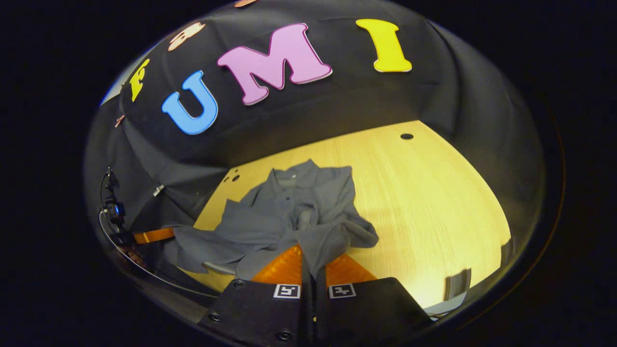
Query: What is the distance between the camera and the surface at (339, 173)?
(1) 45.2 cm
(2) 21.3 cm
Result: 1
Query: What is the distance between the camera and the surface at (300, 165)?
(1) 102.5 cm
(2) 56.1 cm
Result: 2
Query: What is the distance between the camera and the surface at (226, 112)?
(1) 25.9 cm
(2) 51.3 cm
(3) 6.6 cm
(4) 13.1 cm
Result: 2
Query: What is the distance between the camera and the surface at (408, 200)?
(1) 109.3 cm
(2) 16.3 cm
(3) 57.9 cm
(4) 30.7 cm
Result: 4
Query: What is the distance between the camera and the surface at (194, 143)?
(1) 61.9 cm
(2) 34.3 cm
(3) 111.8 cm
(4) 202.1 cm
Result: 1
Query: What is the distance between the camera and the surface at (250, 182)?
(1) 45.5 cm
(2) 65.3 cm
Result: 2
